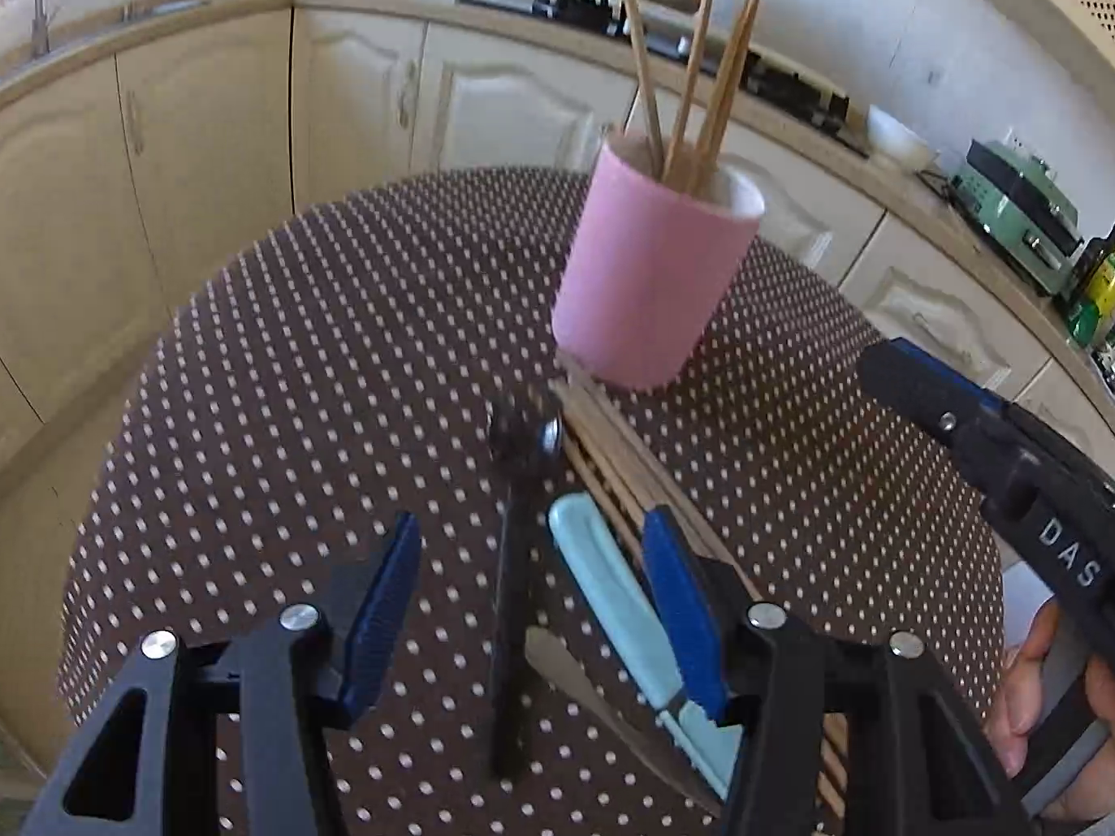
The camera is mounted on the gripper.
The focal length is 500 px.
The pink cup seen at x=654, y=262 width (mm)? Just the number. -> 75
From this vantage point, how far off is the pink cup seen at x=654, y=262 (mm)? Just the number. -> 203
